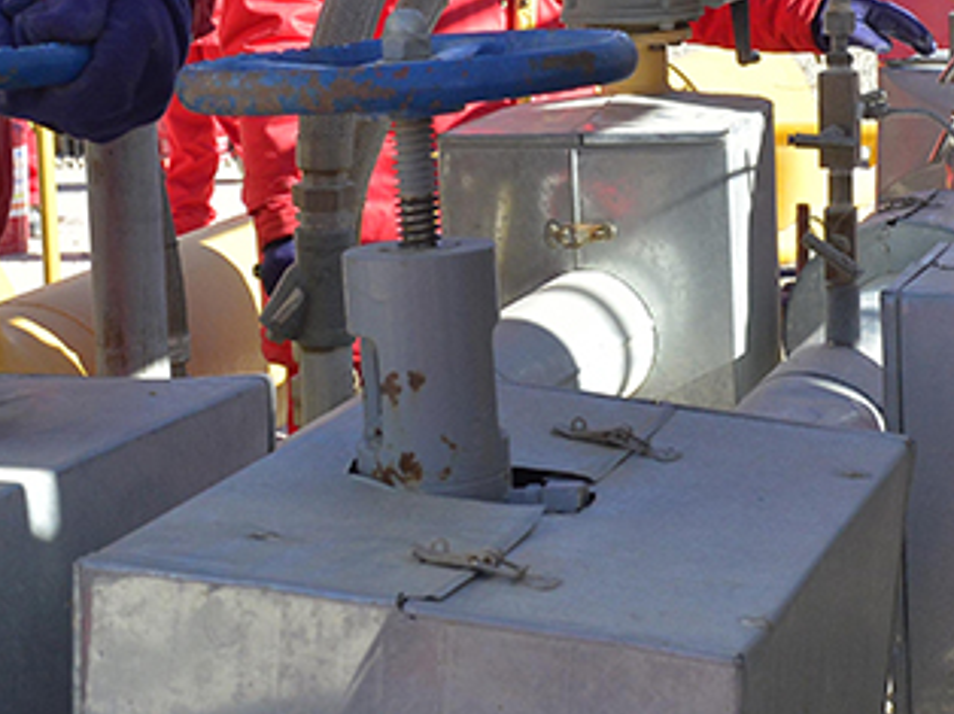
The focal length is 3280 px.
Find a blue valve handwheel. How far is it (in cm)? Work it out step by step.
Location: (408, 77)
Opposite edges: (177, 95), (639, 59)
Apparent span = sqrt((639 - 177)^2 + (95 - 59)^2) = 463 px
Physical span ≈ 30.2 cm
Depth = focal length * physical span / apparent span = 3280 * 30.2 / 463 = 213.9 cm
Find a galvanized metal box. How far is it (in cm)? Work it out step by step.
Location: (636, 220)
Opposite edges: (469, 123), (779, 311)
Apparent span = sqrt((779 - 469)^2 + (311 - 123)^2) = 363 px
Physical span ≈ 36.4 cm
Depth = focal length * physical span / apparent span = 3280 * 36.4 / 363 = 328.9 cm
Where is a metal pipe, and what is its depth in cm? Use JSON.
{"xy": [344, 138], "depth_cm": 276.7}
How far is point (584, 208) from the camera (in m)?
3.285
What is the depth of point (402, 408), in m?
2.188
